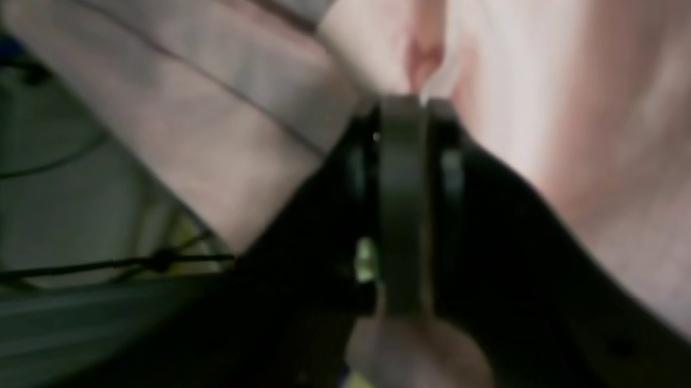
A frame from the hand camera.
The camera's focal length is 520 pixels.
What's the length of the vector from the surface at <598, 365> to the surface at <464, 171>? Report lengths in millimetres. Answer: 45mm
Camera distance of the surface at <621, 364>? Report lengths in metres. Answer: 0.052m
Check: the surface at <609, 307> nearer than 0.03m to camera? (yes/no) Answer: no
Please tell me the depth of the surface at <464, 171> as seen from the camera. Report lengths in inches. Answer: 3.6in
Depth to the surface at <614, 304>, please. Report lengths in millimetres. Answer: 61mm
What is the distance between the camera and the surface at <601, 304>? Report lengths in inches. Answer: 2.4in
